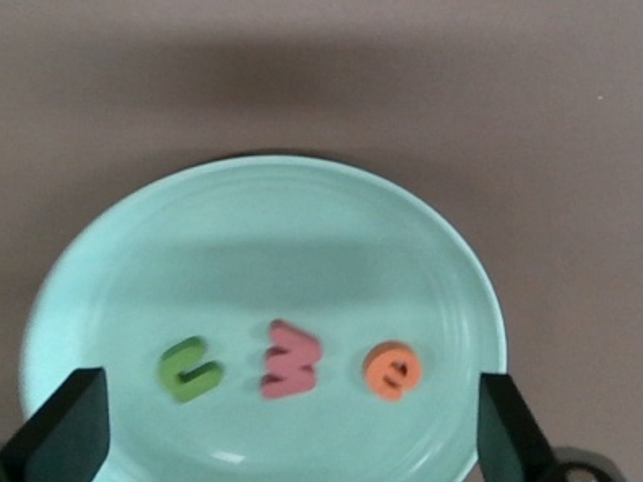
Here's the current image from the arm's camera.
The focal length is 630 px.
Which horizontal and vertical shift centers the end effector on the blue plate seen at 226,247 (centimeters)? Round it.
left by 4, then up by 1

How much reach is still needed along the approach axis to get level with the blue plate seen at 226,247 (centimeters)? Round it. Leave out the unit.
10

